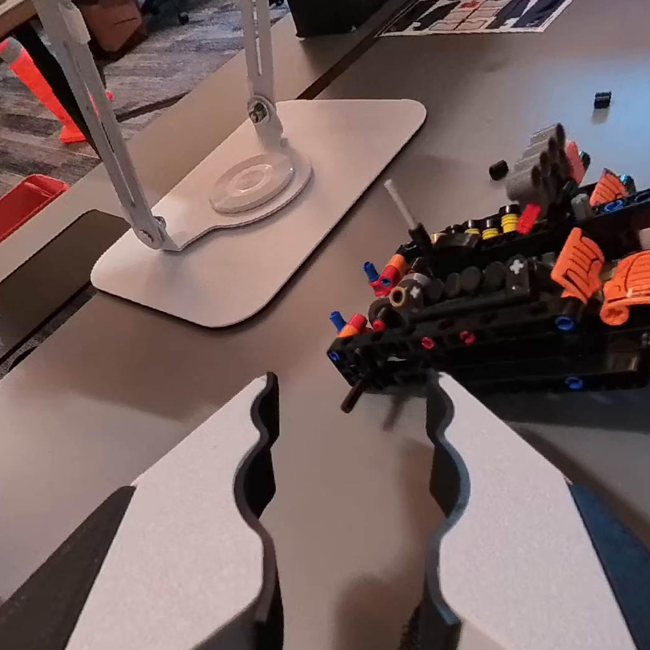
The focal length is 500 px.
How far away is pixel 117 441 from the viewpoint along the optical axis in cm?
25.6

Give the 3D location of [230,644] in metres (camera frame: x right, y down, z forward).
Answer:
(-0.013, 0.043, 0.061)

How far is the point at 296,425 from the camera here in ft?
0.74

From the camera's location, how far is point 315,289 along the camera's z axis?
29.0cm

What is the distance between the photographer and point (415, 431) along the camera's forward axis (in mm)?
201

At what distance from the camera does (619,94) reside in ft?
1.05

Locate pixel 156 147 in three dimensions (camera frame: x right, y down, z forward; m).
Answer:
(-0.150, -0.148, 0.512)

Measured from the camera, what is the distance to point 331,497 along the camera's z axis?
0.628 ft

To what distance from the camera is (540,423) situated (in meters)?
0.18

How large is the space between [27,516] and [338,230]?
229 mm

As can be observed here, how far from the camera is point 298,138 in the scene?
41.6cm

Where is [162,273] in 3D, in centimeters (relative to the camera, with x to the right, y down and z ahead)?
(-10.4, -2.6, 34.7)

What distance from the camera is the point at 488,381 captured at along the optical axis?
17.0cm
